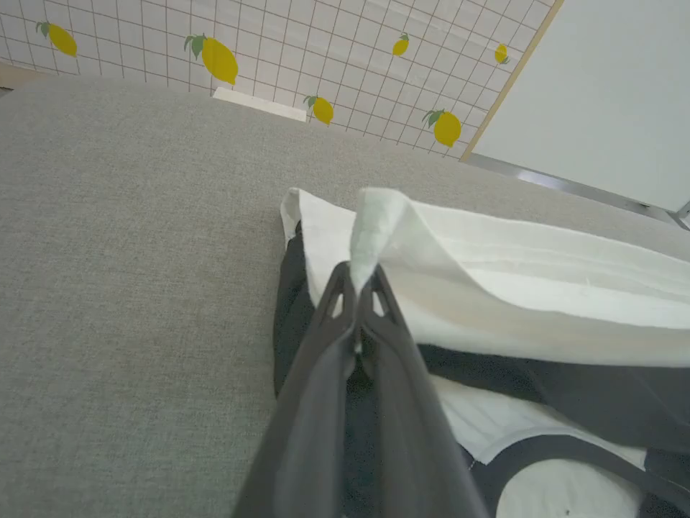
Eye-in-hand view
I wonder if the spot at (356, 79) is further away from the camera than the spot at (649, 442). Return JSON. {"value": true}
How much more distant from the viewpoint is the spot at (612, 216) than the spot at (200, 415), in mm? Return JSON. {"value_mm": 301}
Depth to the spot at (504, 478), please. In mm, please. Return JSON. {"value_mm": 193}
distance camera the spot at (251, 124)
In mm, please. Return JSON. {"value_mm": 367}
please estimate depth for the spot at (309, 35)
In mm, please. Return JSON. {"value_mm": 768}
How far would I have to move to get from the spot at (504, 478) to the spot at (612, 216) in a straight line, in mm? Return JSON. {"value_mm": 435}
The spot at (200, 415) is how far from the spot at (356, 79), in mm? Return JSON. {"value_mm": 849}
